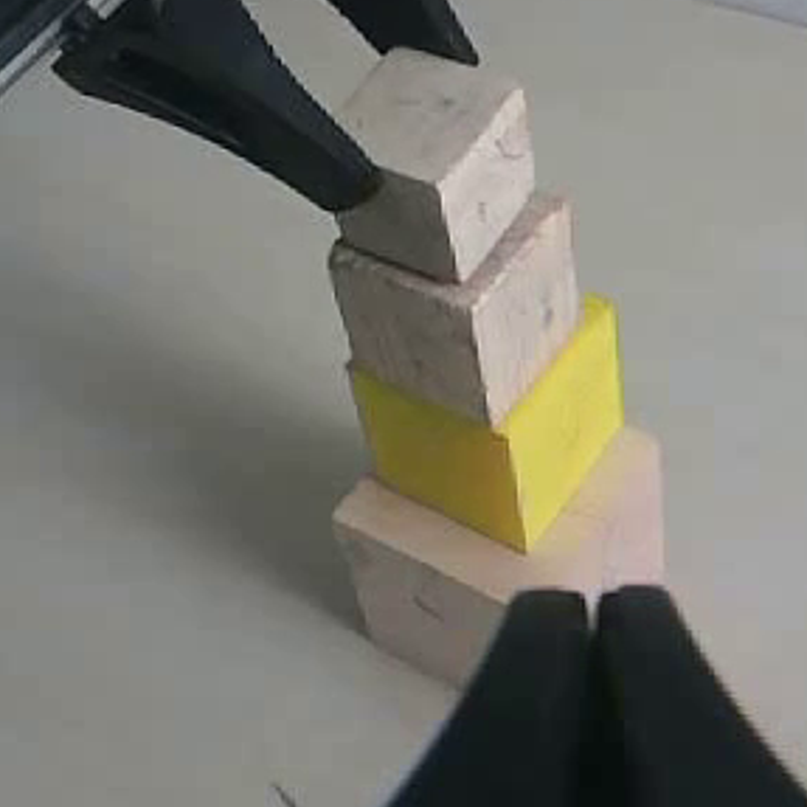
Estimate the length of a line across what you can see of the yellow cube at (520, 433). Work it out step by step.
Real span ≈ 8.4 cm
Opposite edges: (378, 476), (623, 403)
Span in pixels = √((623 − 378)² + (476 − 403)²) = 256 px
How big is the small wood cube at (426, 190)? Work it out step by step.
Real span ≈ 5.4 cm
Opposite edges: (407, 265), (458, 66)
Span in pixels = √((458 − 407)² + (265 − 66)²) = 205 px
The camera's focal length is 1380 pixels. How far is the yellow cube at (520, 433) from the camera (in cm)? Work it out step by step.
Distance from the camera = focal length × real span ÷ span in pixels = 1380 × 8.4 ÷ 256 = 45.3 cm
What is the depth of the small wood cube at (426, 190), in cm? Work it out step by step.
Distance from the camera = focal length × real span ÷ span in pixels = 1380 × 5.4 ÷ 205 = 36.4 cm
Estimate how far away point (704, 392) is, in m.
0.588
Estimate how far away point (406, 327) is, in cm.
38.2
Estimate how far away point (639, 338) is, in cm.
61.4
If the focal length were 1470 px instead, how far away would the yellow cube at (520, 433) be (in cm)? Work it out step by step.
Distance from the camera = focal length × real span ÷ span in pixels = 1470 × 8.4 ÷ 256 = 48.2 cm
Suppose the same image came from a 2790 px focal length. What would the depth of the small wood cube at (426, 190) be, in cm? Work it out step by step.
Distance from the camera = focal length × real span ÷ span in pixels = 2790 × 5.4 ÷ 205 = 73.5 cm
